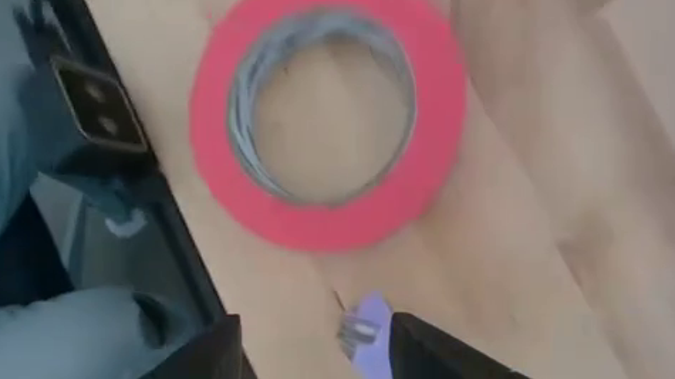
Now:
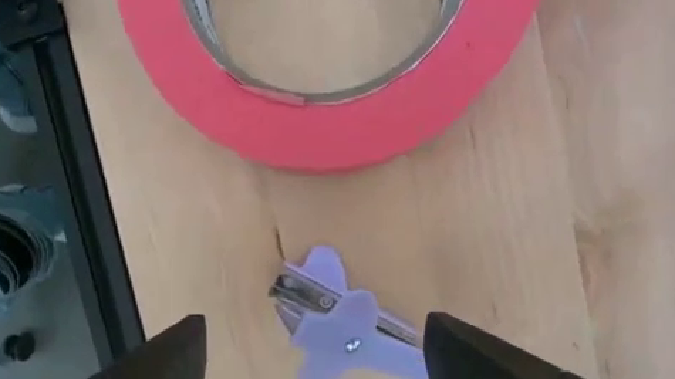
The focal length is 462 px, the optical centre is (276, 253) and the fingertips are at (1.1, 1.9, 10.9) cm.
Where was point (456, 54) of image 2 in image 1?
[420, 150]
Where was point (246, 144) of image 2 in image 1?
[299, 241]
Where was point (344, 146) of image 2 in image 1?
[363, 229]
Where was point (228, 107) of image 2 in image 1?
[282, 220]
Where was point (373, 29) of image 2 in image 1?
[368, 139]
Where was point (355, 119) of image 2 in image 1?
[366, 209]
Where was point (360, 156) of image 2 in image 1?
[375, 233]
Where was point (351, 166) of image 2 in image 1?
[372, 240]
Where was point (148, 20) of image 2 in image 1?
[220, 180]
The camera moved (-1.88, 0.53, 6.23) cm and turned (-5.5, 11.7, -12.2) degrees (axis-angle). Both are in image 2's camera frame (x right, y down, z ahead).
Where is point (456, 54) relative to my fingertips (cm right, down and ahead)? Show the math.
In image 1: (420, 150)
Lens distortion: small
Without the rotation = (420, 150) rotated by (5.5, -11.7, 12.2) degrees = (347, 131)
Disparity in x = 347 - 456 = -109 px
Pixels from centre = 347 - 276 = 71 px
Depth = (focal length * move right - pixels from centre * move ahead) / disparity = (462 * (-1.88) - 71 * 6.23) / (-109) = (-868.56 - 442.33) / (-109) = -1310.89 / (-109) = 12.0 cm
Right of the camera = (x - centre x) * depth / focal length = (456 - 276) * 12.0 / 462 = 4.7 cm
Down from the camera = (y - centre y) * depth / focal length = (54 - 253) * 12.0 / 462 = -5.2 cm
From the fingertips = (right, down, depth) - fingertips = (4.7, -5.2, 12.0) - (1.1, 1.9, 10.9) = (3.6, -7.1, 1.1) cm
Between the fingers? no
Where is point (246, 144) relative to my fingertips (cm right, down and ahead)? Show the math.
In image 1: (299, 241)
Lens distortion: small
Without the rotation = (299, 241) rotated by (5.5, -11.7, 12.2) degrees = (211, 191)
Disparity in y = 191 - 144 = 47 px
Pixels from centre = 191 - 253 = -62 px
Depth = (focal length * move down - pixels from centre * move ahead) / disparity = (462 * 0.53 - (-62) * 6.23) / 47 = (244.86 - (-386.26)) / 47 = 631.12 / 47 = 13.4 cm
Right of the camera = (x - centre x) * depth / focal length = (246 - 276) * 13.4 / 462 = -0.9 cm
Down from the camera = (y - centre y) * depth / focal length = (144 - 253) * 13.4 / 462 = -3.2 cm
From the fingertips = (right, down, depth) - fingertips = (-0.9, -3.2, 13.4) - (1.1, 1.9, 10.9) = (-2.0, -5.1, 2.5) cm
Between the fingers? no
